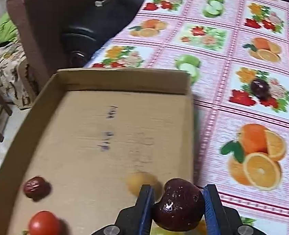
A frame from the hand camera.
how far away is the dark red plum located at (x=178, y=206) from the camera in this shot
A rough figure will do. 100 mm
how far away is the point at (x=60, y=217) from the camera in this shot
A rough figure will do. 191 mm
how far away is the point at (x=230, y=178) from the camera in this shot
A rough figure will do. 201 mm
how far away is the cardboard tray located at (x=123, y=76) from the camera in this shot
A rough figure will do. 291 mm
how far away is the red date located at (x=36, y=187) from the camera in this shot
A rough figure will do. 200 mm
